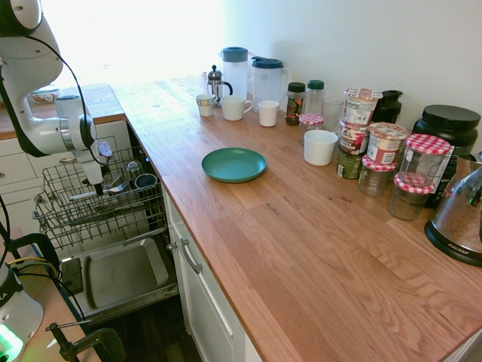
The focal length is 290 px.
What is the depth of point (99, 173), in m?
0.90
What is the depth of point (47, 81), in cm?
64.9
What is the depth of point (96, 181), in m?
0.91
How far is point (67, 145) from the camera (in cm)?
78.7
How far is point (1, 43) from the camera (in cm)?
55.7
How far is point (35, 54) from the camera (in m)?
0.60
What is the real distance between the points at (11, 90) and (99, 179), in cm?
33.8
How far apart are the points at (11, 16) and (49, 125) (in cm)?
36.5
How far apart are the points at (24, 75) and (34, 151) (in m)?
0.23
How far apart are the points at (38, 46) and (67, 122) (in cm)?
22.9
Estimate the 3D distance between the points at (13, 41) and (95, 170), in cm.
41.1
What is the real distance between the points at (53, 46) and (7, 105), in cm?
19.0
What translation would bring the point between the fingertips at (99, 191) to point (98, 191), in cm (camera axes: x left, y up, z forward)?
-0.1, -0.2, -1.3
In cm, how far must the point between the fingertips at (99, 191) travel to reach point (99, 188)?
2.2
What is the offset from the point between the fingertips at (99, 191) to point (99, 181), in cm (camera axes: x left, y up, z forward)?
-6.1, 3.5, -12.6
